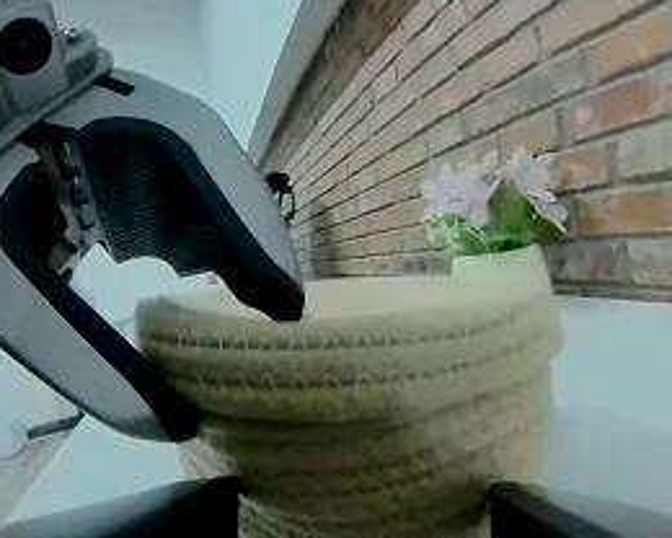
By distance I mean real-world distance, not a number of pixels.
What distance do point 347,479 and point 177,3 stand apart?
3.763m

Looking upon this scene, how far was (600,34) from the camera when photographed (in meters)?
0.360

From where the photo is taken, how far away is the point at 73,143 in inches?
4.76

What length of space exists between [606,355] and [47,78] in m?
0.385

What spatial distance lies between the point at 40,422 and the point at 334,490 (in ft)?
11.897

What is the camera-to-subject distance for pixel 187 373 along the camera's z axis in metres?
0.098

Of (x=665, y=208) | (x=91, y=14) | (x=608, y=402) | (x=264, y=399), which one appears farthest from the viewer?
(x=91, y=14)

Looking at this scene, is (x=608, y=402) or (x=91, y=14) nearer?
(x=608, y=402)

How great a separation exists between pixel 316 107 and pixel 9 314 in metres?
1.326

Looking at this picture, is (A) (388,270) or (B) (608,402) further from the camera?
(A) (388,270)

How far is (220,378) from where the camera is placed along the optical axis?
95mm

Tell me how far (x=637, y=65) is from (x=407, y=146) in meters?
0.511

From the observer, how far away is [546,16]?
0.419m

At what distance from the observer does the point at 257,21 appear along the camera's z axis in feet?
3.998

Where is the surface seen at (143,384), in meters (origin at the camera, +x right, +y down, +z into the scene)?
(-0.049, 0.029, 0.091)

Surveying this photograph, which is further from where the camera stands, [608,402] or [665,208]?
[665,208]

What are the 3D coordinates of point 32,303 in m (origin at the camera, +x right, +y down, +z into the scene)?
(-0.080, 0.008, 0.088)

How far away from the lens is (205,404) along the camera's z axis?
98mm

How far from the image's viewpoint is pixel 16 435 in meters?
2.483

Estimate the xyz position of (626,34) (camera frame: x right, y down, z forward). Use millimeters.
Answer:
(309, -259, 330)

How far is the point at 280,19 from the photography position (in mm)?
977

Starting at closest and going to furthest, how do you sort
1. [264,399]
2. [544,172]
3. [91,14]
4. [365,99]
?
[264,399]
[544,172]
[365,99]
[91,14]

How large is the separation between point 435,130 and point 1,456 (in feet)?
12.653
